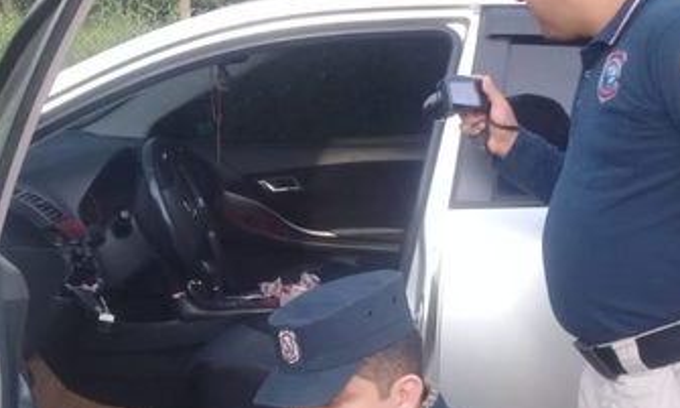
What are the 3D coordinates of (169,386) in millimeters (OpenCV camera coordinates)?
(-468, 502, 3912)

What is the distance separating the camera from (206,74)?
15.9 feet

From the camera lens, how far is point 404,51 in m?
4.78

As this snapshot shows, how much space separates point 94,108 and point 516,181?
37.9 inches

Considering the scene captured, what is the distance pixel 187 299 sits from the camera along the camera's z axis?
164 inches

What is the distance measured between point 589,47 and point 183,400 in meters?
1.80

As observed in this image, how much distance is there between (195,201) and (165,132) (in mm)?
708

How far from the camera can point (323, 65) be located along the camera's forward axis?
4913 mm

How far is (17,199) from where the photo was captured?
3772 millimetres

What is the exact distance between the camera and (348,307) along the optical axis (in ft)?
6.23

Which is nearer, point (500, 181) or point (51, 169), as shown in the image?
point (500, 181)

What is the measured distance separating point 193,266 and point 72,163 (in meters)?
0.47

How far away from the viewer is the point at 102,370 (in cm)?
390

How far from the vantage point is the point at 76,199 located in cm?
408

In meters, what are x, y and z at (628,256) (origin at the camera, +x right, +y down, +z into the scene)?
(0.47, 0.09, 2.35)

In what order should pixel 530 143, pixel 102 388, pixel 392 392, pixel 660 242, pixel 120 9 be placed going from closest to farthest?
1. pixel 392 392
2. pixel 660 242
3. pixel 530 143
4. pixel 102 388
5. pixel 120 9

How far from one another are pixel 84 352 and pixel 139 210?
19.2 inches

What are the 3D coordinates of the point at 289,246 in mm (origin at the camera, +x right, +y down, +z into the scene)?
(-181, 152, 5085)

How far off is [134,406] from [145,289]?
0.40m

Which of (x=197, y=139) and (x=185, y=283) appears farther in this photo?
(x=197, y=139)

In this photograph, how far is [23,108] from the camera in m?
2.13

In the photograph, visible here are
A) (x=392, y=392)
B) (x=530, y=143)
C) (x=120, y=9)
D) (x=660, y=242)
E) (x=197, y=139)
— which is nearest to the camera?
(x=392, y=392)

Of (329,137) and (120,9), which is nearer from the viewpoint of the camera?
(329,137)
